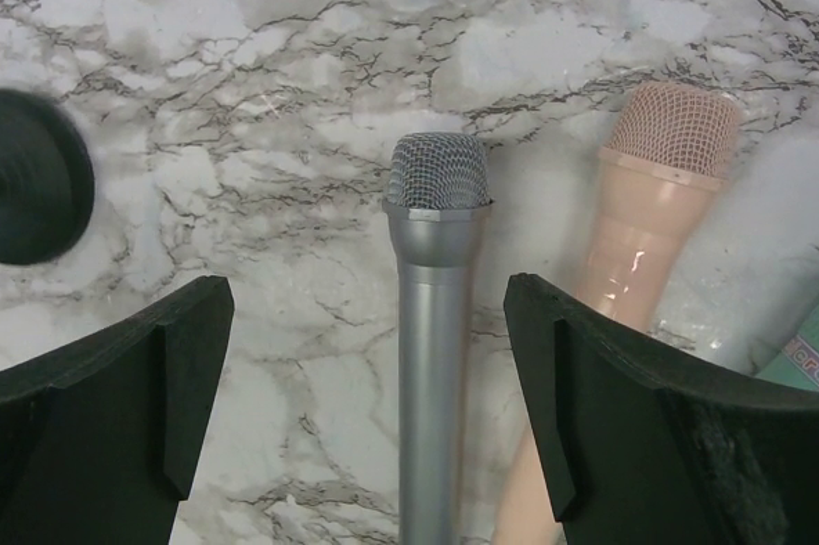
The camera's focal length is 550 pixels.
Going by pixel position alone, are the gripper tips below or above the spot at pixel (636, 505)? above
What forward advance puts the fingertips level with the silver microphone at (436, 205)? 6.5 centimetres
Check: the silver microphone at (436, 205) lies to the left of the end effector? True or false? false
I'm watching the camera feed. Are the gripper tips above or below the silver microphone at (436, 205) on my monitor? below
